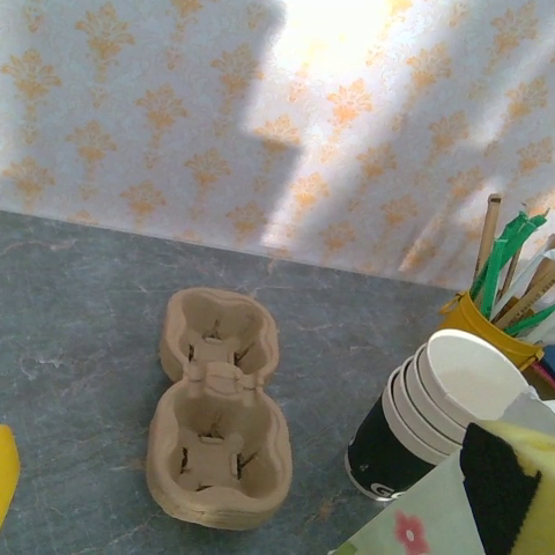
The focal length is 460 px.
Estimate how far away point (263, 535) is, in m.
0.36
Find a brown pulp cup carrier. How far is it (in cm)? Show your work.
Location: (219, 422)
Edges: (158, 401), (283, 417)
Size in the image = √((283 − 158)² + (417 − 401)²) = 126 px
Actual size ≈ 10.1 cm
Depth = focal length × actual size ÷ size in the image = 460 × 10.1 ÷ 126 = 36.9 cm
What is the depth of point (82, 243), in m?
0.55
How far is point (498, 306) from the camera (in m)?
0.49
